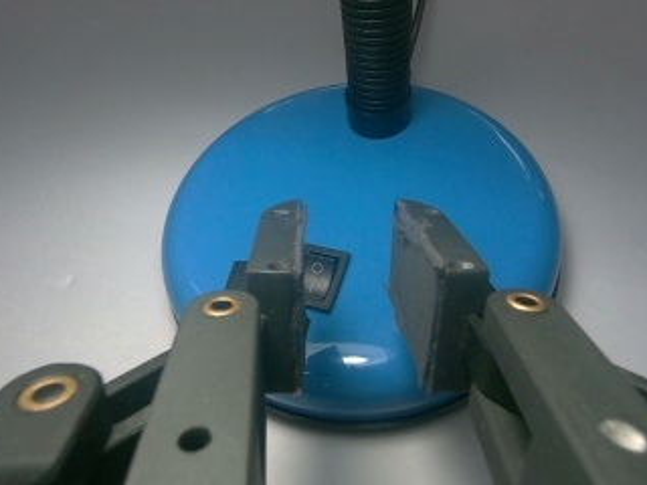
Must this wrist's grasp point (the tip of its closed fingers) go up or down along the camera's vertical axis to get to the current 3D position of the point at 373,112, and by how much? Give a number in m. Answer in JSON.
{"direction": "up", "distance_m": 0.054}

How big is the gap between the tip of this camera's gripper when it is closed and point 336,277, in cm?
2.0

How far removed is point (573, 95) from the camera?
0.206m

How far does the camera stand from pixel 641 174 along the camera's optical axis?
17.6cm

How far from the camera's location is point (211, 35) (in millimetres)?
275

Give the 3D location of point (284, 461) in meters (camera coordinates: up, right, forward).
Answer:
(-0.065, -0.012, 0.129)

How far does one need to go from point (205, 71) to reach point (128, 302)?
5.85 inches

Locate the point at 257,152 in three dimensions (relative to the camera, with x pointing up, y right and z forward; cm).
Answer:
(3.5, -2.5, 16.9)

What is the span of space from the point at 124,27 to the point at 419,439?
0.309 m

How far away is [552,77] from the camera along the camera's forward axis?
215 mm

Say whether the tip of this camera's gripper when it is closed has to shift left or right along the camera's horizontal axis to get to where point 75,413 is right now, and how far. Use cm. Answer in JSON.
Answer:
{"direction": "left", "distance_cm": 3.8}

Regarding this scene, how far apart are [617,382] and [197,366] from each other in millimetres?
55

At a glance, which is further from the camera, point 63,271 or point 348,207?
point 63,271

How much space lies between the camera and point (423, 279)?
0.083 meters

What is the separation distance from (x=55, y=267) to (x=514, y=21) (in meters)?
0.265

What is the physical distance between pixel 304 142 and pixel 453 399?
0.340 feet

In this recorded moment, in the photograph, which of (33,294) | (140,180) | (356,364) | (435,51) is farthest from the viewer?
(435,51)

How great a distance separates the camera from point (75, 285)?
174 mm

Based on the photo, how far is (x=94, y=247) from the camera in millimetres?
184

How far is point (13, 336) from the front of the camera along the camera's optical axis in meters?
0.163

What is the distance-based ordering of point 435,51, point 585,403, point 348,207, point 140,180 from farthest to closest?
point 435,51
point 140,180
point 348,207
point 585,403

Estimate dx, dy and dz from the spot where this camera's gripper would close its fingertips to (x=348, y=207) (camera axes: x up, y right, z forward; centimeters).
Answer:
(1.8, 0.1, 3.6)

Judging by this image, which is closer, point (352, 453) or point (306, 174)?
point (352, 453)

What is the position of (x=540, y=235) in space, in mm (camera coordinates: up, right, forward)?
(2, 68, 138)

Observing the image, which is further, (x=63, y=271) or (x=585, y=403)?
(x=63, y=271)

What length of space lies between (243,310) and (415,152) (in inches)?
4.30

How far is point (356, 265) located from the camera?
0.446ft
